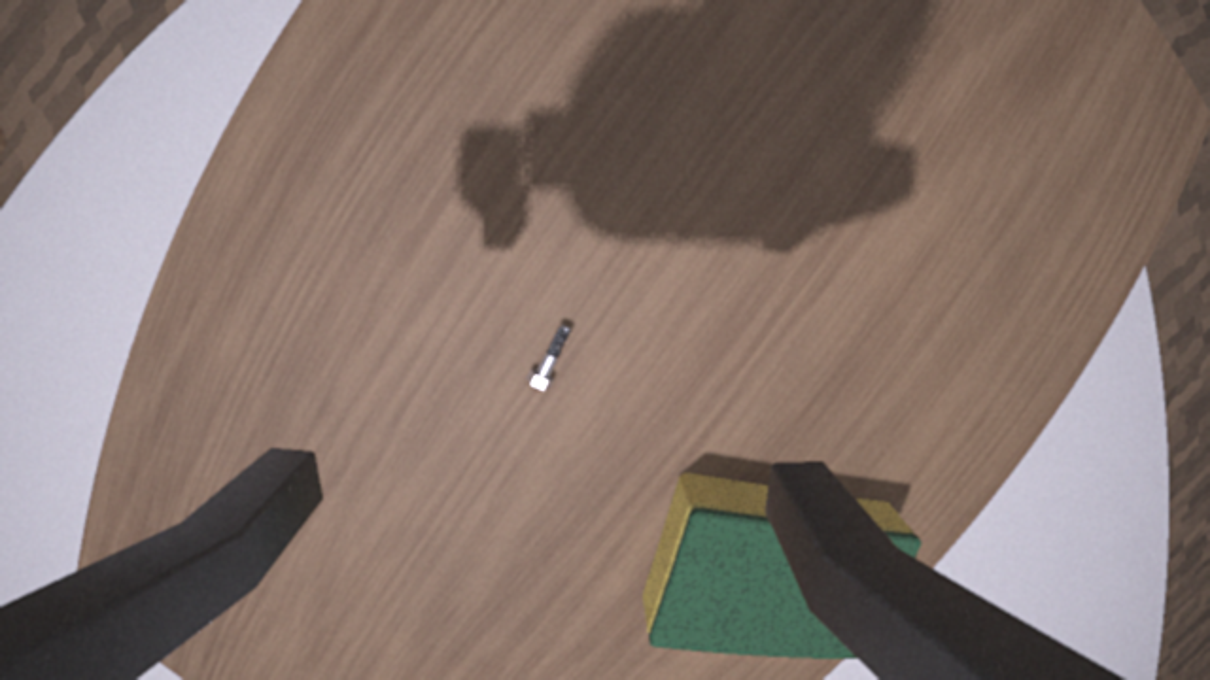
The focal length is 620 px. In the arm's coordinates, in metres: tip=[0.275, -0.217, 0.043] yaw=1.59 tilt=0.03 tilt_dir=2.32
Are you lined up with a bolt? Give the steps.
Bolt: at (549, 359)
Spot straight below the gripper: (560, 333)
Gap right in the picture ≈ -0.004 m
Gap up in the picture ≈ -0.009 m
Picture right, in the arm's axes = (cos(yaw), sin(yaw)) = (cos(1.59), sin(1.59)) = (-0.019, 1.000)
Picture up, in the arm's axes = (-sin(yaw), cos(yaw)) = (-1.000, -0.019)
Move = gap right × picture right + gap up × picture up = -0.004 × (-0.019, 1.000) + (-0.009) × (-1.000, -0.019) = (0.009, -0.004) m
Goal = tip + move = (0.275, -0.217) + (0.009, -0.004) = (0.284, -0.221) m
Distance to move = √(0.009² + (-0.004)²) = 0.010 m
Lined up (within 0.02 m)? 0.010 < 0.02, so yes
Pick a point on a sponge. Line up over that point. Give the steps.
Sponge: at (738, 577)
Spot straight below the gripper: (560, 333)
Gap right in the picture ≈ 0.062 m
Gap up in the picture ≈ -0.081 m
Picture right, in the arm's axes = (cos(yaw), sin(yaw)) = (cos(1.59), sin(1.59)) = (-0.019, 1.000)
Picture up, in the arm's axes = (-sin(yaw), cos(yaw)) = (-1.000, -0.019)
Move = gap right × picture right + gap up × picture up = 0.062 × (-0.019, 1.000) + (-0.081) × (-1.000, -0.019) = (0.080, 0.064) m
Goal = tip + move = (0.275, -0.217) + (0.080, 0.064) = (0.355, -0.153) m
Distance to move = √(0.080² + 0.064²) = 0.102 m
Lined up before the move (within 0.02 m)? 0.102 ≥ 0.02, so no
